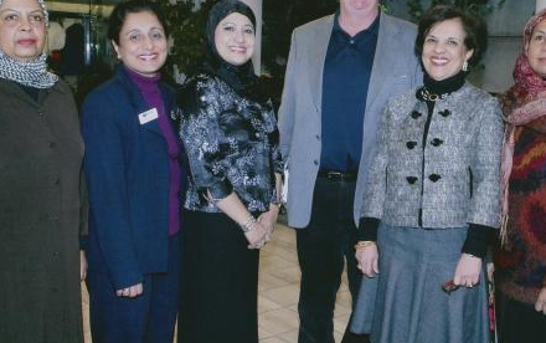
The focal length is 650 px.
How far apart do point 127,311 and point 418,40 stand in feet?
4.73

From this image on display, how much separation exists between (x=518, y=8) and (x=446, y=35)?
5.69m

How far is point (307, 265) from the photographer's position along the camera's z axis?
286cm

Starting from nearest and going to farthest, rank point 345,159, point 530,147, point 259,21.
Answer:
1. point 530,147
2. point 345,159
3. point 259,21

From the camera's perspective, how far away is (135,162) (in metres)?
2.25

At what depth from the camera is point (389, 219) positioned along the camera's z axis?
7.60ft

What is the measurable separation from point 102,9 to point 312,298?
10.4m

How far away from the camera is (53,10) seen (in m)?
13.3

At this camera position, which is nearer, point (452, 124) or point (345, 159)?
point (452, 124)

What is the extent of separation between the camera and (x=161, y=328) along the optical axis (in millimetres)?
2514

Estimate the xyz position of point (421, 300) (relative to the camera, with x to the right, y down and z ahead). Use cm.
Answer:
(52, 45, 223)

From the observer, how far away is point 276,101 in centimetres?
740

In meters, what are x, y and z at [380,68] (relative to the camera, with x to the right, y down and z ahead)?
(0.44, -0.42, 2.61)

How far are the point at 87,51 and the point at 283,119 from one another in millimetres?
10639

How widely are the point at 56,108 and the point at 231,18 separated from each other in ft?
2.15

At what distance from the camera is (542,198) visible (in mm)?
2129

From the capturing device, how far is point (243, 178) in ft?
7.74

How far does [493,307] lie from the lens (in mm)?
2306

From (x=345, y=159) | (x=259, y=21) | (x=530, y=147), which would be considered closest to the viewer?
(x=530, y=147)

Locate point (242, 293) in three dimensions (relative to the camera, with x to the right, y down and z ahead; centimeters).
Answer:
(-11, 46, 244)

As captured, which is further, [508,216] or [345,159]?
[345,159]

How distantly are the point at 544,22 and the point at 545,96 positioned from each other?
25 cm
